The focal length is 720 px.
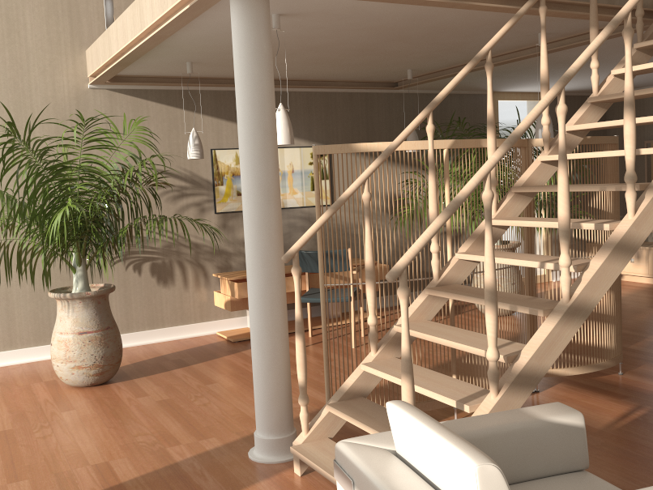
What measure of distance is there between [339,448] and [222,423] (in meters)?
2.16

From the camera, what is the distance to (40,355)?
6359 millimetres

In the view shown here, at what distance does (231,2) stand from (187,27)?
3.72ft

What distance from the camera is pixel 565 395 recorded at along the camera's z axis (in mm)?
4580

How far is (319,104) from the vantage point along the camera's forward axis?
7517 millimetres

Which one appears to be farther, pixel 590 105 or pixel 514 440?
pixel 590 105

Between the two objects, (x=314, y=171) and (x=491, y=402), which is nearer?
(x=491, y=402)

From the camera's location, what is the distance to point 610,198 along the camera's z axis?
4747mm

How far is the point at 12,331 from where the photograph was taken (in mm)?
6250

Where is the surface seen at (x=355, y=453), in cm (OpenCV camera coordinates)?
(9, 66, 230)

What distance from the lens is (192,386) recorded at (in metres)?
5.25

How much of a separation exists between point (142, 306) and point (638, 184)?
474 centimetres

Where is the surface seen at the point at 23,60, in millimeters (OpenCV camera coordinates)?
(-2591, -1583, 6168)

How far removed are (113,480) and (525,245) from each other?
2777 millimetres

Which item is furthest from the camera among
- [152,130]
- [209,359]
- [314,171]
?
[152,130]

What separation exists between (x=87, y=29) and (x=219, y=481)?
4490 mm

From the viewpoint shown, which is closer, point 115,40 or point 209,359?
point 115,40

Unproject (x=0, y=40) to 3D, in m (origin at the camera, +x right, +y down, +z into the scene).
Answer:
(-2.75, -1.72, 6.07)

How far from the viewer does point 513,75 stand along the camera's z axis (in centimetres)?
722

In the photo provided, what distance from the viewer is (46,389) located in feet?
17.7

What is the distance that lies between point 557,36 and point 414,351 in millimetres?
2765

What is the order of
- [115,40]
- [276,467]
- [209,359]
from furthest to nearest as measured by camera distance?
[209,359]
[115,40]
[276,467]

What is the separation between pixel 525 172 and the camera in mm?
4207
